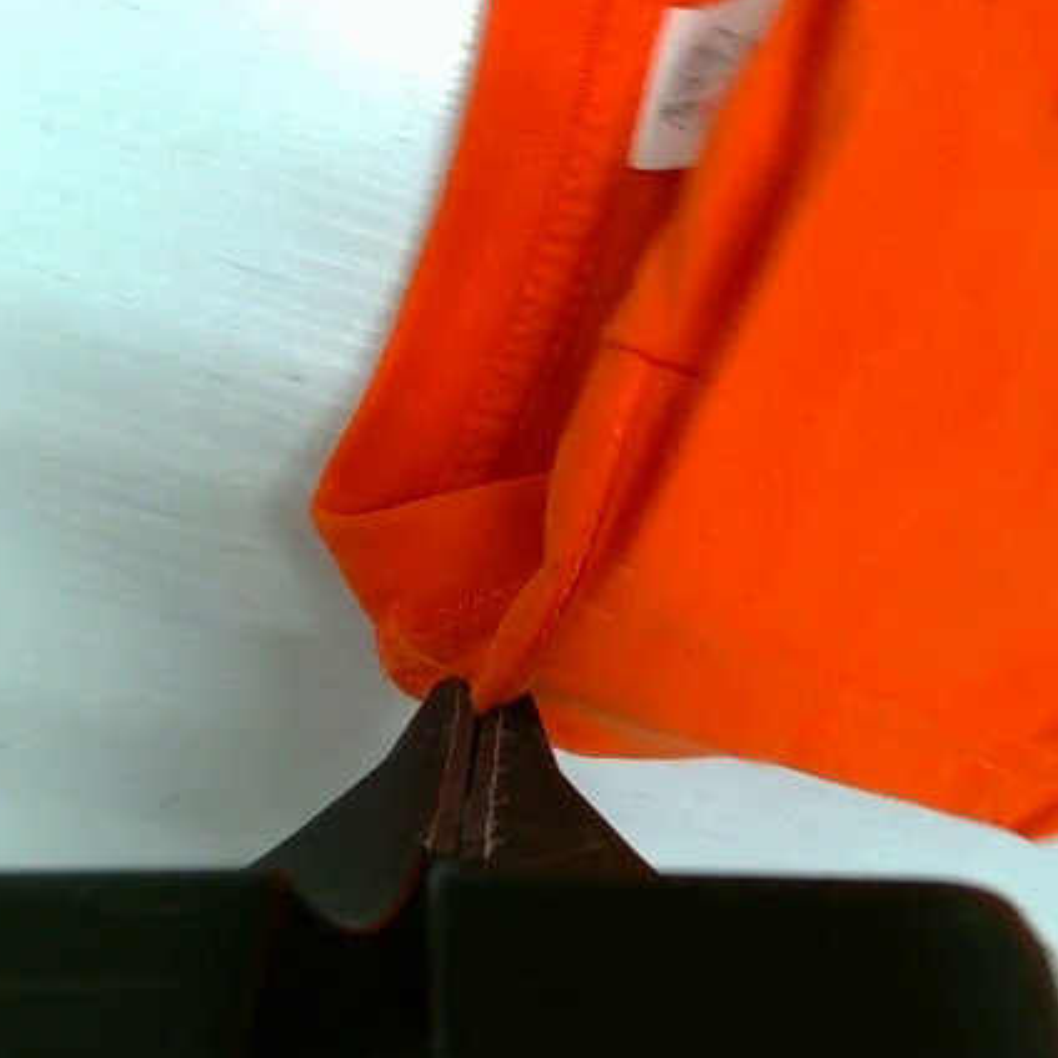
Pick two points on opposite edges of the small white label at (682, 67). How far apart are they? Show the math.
Physical size ≈ 1.3 cm
Endpoints: (655, 54), (727, 89)
Apparent size = √((727 − 655)² + (89 − 54)²) = 80 px
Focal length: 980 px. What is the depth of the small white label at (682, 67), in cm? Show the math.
Distance from the camera = focal length × physical size ÷ apparent size = 980 × 1.3 ÷ 80 = 15.9 cm
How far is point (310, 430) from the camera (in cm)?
17.4
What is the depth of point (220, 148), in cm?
15.6
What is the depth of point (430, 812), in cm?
9.4
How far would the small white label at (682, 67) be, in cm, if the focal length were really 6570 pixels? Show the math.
Distance from the camera = focal length × physical size ÷ apparent size = 6570 × 1.3 ÷ 80 = 106.8 cm
